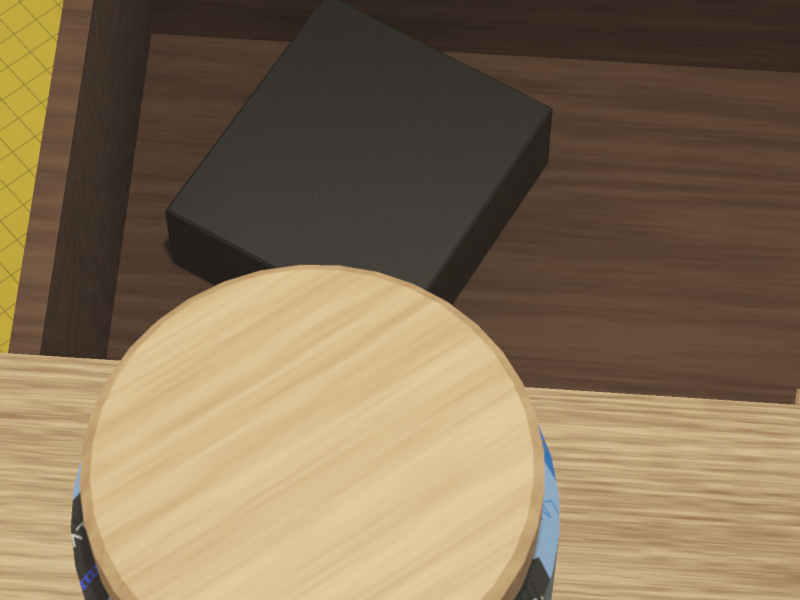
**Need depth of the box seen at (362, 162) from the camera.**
About 799 mm

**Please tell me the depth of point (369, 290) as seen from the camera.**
About 488 mm

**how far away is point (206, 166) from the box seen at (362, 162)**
About 45 mm

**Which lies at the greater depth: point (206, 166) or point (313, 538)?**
Point (206, 166)

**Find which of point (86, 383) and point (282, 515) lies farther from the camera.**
Point (86, 383)

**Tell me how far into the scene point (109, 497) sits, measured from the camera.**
About 469 mm

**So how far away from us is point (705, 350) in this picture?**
About 807 mm

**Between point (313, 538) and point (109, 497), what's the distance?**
About 36 mm

